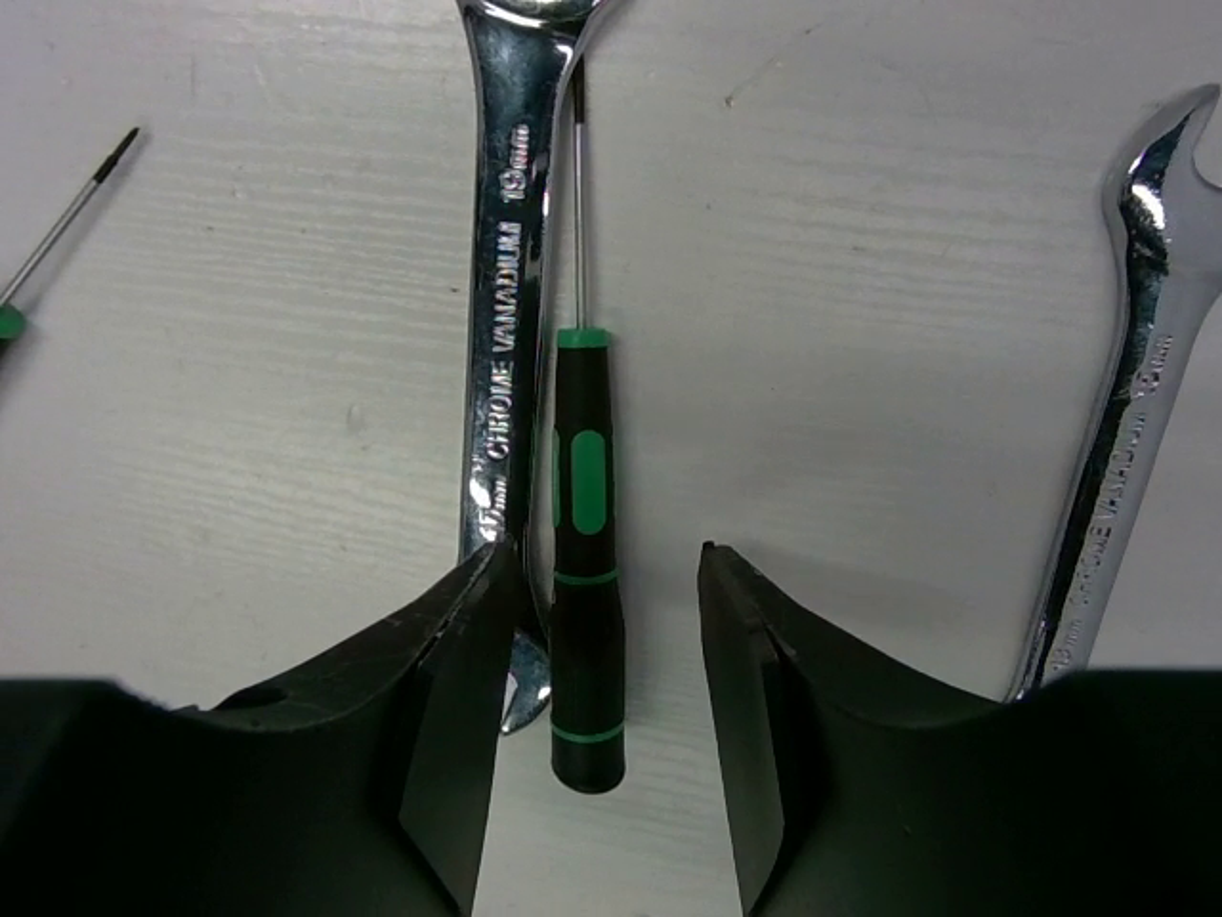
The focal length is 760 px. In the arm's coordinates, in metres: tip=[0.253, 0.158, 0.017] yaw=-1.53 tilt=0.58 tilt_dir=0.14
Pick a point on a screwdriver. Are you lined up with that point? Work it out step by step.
Screwdriver: at (587, 616)
Spot straight below the gripper: (606, 550)
Error right in the image ≈ -0.005 m
Error up in the image ≈ -0.015 m
Image right, in the arm's axes = (cos(yaw), sin(yaw)) = (cos(-1.53), sin(-1.53)) = (0.041, -0.999)
Image up, in the arm's axes = (-sin(yaw), cos(yaw)) = (0.999, 0.041)
Move = error right × image right + error up × image up = -0.005 × (0.041, -0.999) + (-0.015) × (0.999, 0.041) = (-0.015, 0.004) m
New position = tip + move = (0.253, 0.158) + (-0.015, 0.004) = (0.238, 0.162) m
Distance to move = √((-0.015)² + 0.004²) = 0.016 m
Lined up (within 0.02 m)? 0.016 < 0.02, so yes
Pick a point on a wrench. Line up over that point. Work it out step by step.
Wrench: at (1159, 209)
Spot straight below the gripper: (606, 550)
Error right in the image ≈ 0.101 m
Error up in the image ≈ 0.065 m
Image right, in the arm's axes = (cos(yaw), sin(yaw)) = (cos(-1.53), sin(-1.53)) = (0.041, -0.999)
Image up, in the arm's axes = (-sin(yaw), cos(yaw)) = (0.999, 0.041)
Move = error right × image right + error up × image up = 0.101 × (0.041, -0.999) + 0.065 × (0.999, 0.041) = (0.069, -0.098) m
New position = tip + move = (0.253, 0.158) + (0.069, -0.098) = (0.322, 0.060) m
Distance to move = √(0.069² + (-0.098)²) = 0.120 m
Lined up already (within 0.02 m)? 0.120 ≥ 0.02, so no
